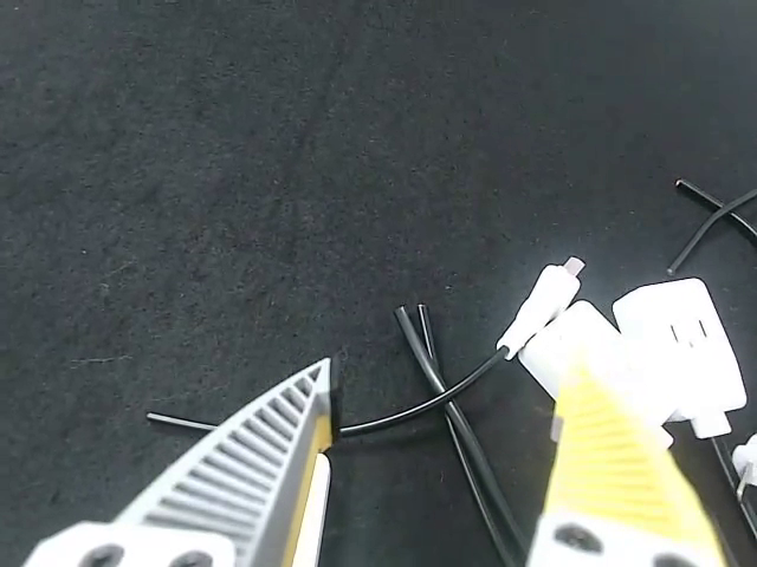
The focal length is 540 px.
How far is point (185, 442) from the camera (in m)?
0.18
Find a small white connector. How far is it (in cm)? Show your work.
Location: (556, 288)
Edge pixels: (526, 299), (555, 317)
Apparent size = √((555 − 526)² + (317 − 299)²) = 34 px
Physical size ≈ 1.2 cm
Distance = focal length × physical size ÷ apparent size = 540 × 1.2 ÷ 34 = 19.1 cm
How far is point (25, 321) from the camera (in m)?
0.19
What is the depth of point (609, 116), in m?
0.28
